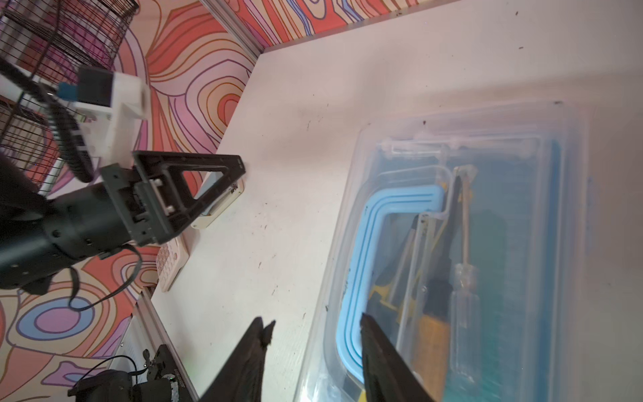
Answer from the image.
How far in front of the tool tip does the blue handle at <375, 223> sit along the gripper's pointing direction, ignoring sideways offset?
8.1 centimeters.
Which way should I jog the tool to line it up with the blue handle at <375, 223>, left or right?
Right.
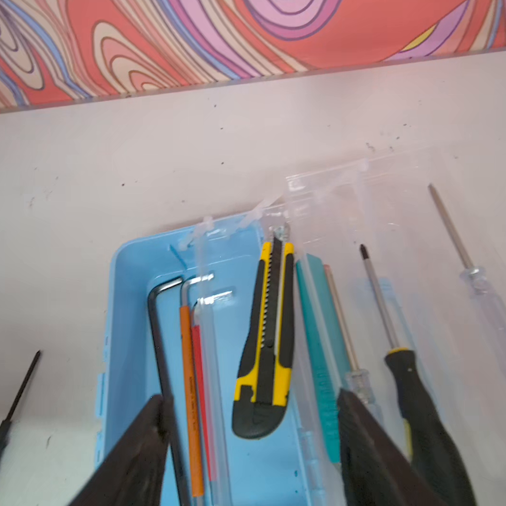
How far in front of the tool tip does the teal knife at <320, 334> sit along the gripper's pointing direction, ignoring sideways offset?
11.2 centimeters.
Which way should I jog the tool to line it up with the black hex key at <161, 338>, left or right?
Left.
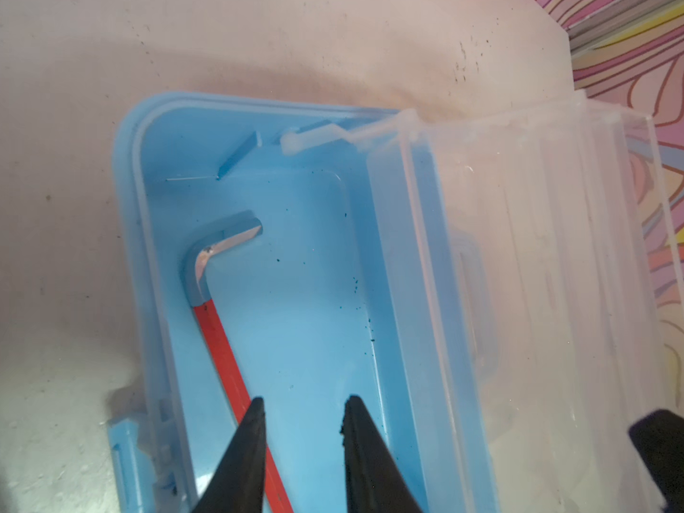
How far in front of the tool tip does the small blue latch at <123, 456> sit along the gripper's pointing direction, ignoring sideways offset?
2.3 centimeters.
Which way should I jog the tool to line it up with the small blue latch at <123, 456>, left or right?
Left.
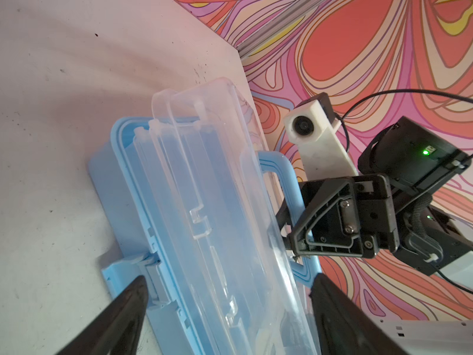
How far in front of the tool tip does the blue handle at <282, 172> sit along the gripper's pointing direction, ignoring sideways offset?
9.1 centimeters.
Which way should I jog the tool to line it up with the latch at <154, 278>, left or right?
Left.
